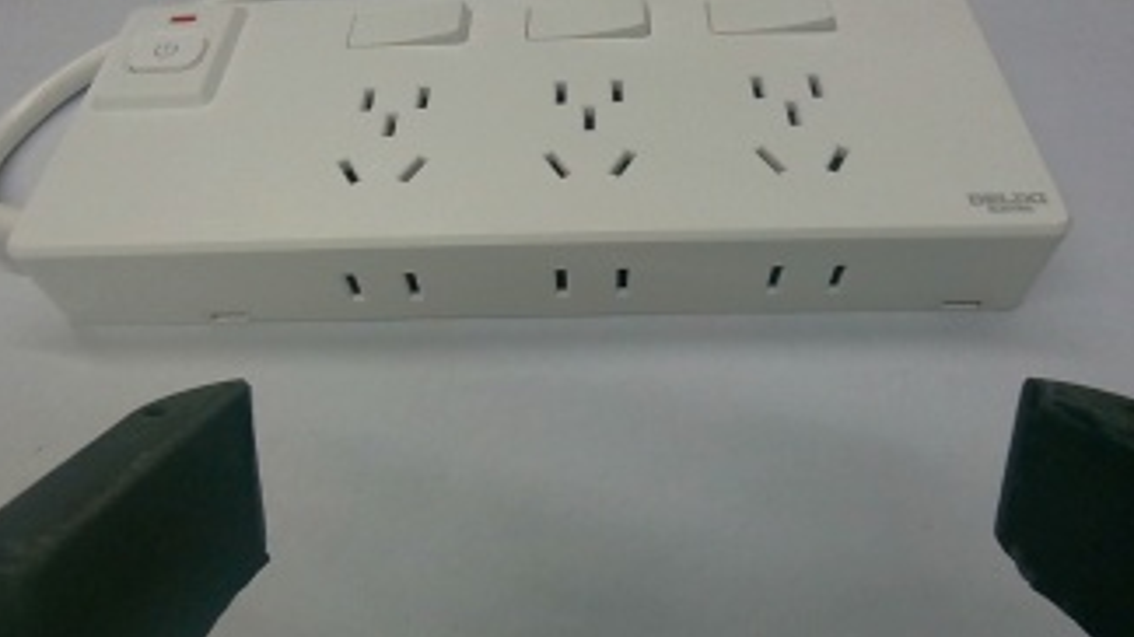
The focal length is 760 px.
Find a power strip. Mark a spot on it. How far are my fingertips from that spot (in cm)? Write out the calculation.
Where the fingertips would meet: pixel (615, 400), depth ≈ 11.2 cm
Power strip: pixel (687, 148), depth ≈ 16.0 cm
Ahead = object depth − fingertip depth = 16.0 − 11.2 = 4.8 cm
Right of the fingertips ≈ 1.9 cm
Down from the fingertips ≈ -5.0 cm
Straight-line distance = √(ahead² + right² + down²) = √(4.8² + 1.9² + (-5.0)²) = 7.2 cm
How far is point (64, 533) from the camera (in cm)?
6.0
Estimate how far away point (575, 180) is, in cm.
15.7
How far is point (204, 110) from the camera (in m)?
0.176
